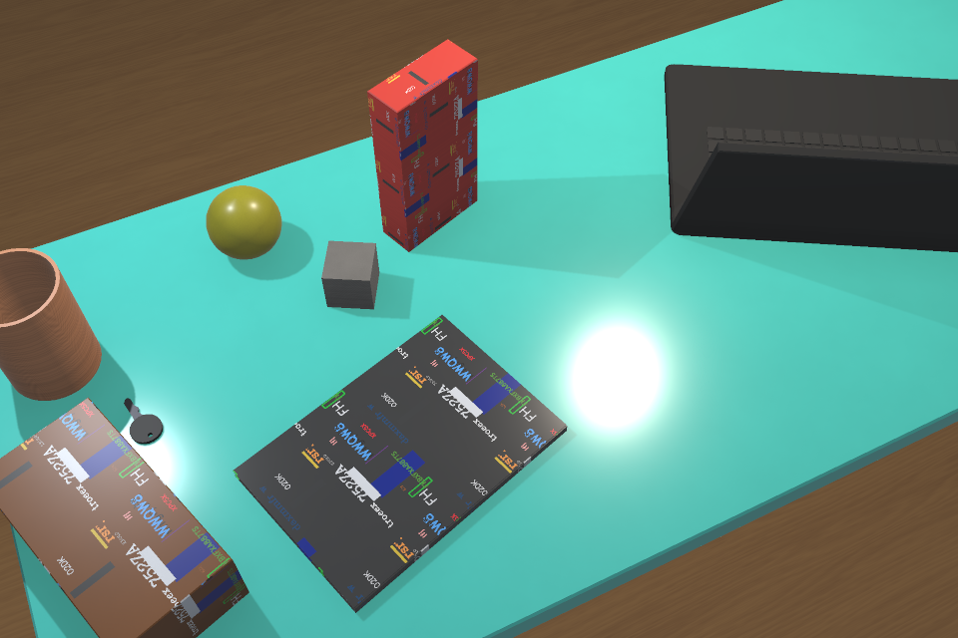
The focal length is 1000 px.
The distance from the key at pixel (143, 425) to the laptop at pixel (812, 176) is 0.565 metres.
The range from the camera to the key at pixel (143, 425) is 0.817 metres.
Looking through the camera, the ball at pixel (243, 222) is about 0.871 metres away.
